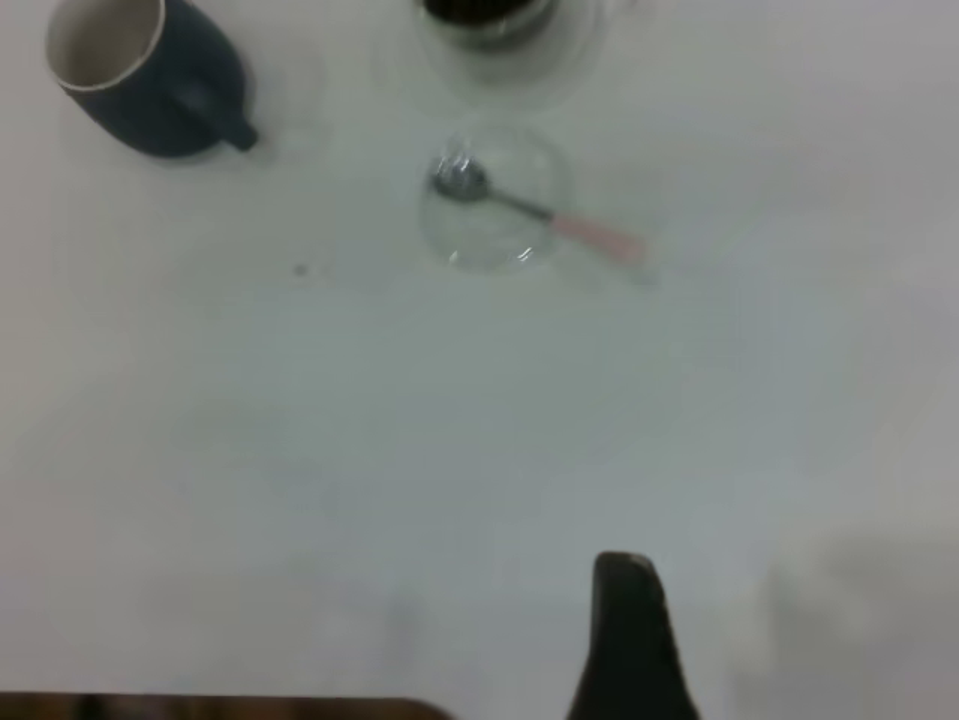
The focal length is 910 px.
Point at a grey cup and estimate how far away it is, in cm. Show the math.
Location: (143, 75)
Edges: (54, 79), (246, 79)
Size in the image = 246 - 54 = 192 px
True size ~ 10.8 cm
Depth = focal length * true size / size in the image = 910 * 10.8 / 192 = 51.2 cm
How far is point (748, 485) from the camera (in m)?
0.45
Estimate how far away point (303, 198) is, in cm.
55.5
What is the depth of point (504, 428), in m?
0.49
